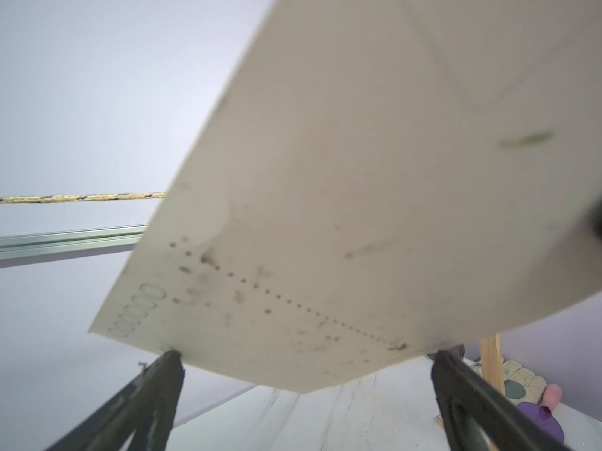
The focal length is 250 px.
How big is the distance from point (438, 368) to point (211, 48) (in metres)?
0.65

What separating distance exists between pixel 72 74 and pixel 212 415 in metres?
0.67

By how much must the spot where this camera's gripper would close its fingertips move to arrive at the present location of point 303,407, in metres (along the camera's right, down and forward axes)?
(0.002, 0.329, 0.471)

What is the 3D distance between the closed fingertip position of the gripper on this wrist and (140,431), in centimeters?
5.5

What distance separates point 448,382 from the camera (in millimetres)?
87

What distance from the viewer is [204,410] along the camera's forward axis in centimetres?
58.8

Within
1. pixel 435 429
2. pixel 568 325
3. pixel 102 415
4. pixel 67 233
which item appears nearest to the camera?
pixel 102 415

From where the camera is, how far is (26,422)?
1.455 feet

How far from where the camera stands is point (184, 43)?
51.3cm

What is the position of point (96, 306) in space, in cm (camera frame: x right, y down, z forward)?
(-37.2, 13.7, 47.9)

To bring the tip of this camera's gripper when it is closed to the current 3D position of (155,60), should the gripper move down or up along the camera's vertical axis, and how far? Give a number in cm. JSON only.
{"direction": "up", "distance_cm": 34.5}

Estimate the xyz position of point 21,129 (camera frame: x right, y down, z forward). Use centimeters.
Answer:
(-43.6, -14.2, 41.2)

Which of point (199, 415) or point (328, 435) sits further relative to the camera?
point (199, 415)

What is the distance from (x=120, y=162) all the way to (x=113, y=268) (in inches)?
7.29

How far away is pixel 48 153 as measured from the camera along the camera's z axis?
430mm

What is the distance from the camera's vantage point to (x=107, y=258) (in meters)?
0.48

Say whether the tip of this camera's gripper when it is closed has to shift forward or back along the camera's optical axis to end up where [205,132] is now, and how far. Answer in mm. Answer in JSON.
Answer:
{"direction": "back", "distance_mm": 47}

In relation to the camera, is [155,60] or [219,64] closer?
[155,60]

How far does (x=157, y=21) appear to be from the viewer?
48.5 centimetres

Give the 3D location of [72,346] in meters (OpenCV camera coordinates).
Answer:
(-0.402, 0.200, 0.465)

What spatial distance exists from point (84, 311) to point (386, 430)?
602 millimetres

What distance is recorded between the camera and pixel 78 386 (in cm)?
47.5

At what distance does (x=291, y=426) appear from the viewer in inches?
20.54

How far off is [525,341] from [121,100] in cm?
102.7

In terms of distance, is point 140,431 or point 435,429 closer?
point 140,431

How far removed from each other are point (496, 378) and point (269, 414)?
0.44 meters

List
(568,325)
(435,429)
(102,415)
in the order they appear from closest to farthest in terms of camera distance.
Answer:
(102,415) → (435,429) → (568,325)
